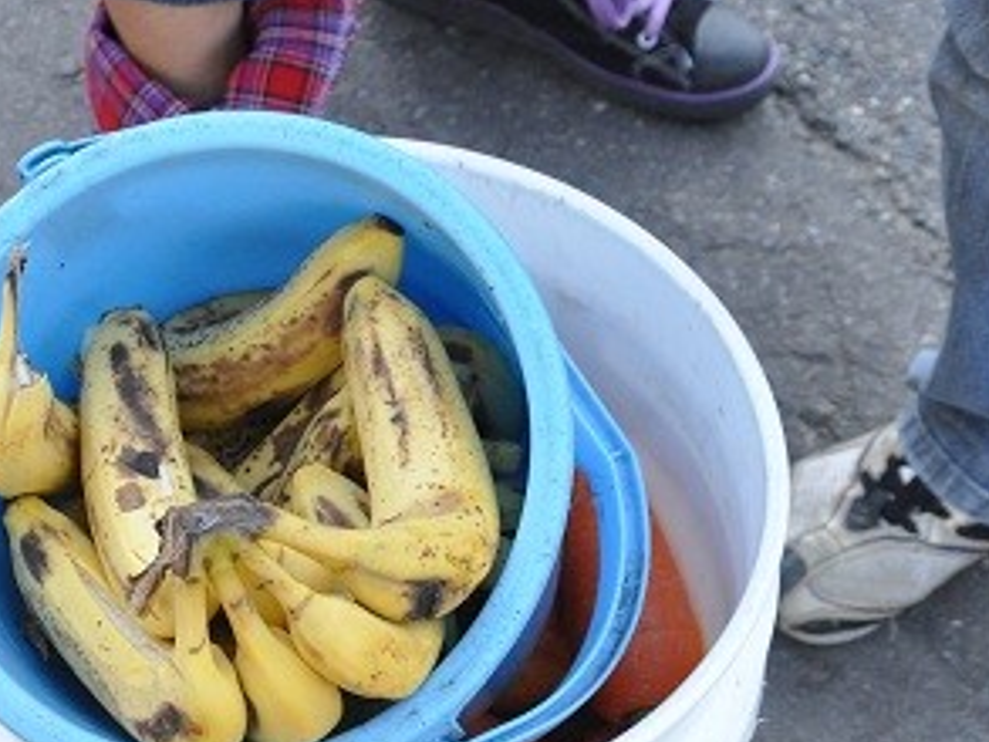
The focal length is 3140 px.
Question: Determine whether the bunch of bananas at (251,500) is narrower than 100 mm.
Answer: Nope

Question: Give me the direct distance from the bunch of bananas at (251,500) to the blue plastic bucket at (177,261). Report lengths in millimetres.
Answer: 225

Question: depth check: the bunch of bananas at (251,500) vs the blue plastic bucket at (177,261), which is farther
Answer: blue plastic bucket

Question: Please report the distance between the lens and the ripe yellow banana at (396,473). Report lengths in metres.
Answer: 1.116

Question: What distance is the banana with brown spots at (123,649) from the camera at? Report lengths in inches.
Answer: 42.3

